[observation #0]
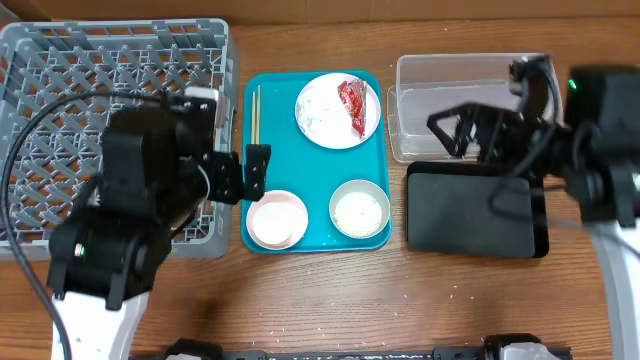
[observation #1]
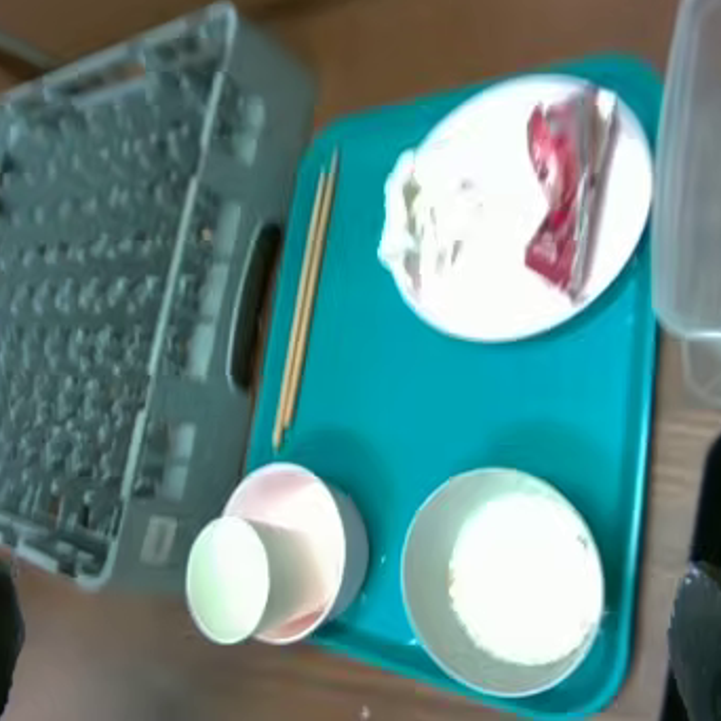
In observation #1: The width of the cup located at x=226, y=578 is 8.8 cm.
